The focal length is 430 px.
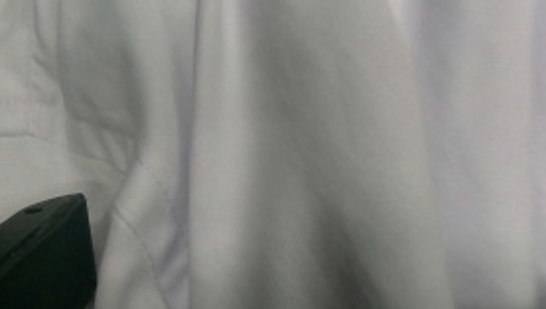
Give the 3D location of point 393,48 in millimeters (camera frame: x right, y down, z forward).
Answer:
(21, -18, 76)

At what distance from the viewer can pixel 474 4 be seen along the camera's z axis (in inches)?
3.31

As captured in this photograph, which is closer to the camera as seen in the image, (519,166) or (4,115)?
(519,166)

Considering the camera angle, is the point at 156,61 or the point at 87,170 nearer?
the point at 156,61

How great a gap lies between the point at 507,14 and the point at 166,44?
68mm

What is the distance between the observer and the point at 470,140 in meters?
0.079

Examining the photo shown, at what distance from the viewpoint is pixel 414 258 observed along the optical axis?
0.071m

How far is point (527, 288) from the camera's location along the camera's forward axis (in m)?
0.075

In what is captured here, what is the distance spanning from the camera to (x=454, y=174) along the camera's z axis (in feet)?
0.257

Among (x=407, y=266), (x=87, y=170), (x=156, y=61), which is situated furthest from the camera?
(x=87, y=170)

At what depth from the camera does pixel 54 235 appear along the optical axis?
0.077 m

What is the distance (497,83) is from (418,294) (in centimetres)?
4.2

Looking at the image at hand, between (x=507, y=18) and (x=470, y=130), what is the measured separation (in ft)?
0.077

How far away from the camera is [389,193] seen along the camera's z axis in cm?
7.3

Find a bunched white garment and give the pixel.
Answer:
[316,162]

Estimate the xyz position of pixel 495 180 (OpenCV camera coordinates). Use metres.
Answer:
(0.040, 0.005, 0.077)

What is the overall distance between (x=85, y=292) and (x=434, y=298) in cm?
7.2

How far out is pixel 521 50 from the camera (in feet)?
0.273
